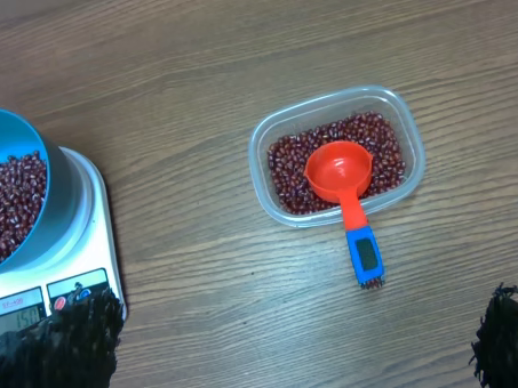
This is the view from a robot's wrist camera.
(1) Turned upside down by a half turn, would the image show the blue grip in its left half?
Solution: yes
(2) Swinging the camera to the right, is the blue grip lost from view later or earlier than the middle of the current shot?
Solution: later
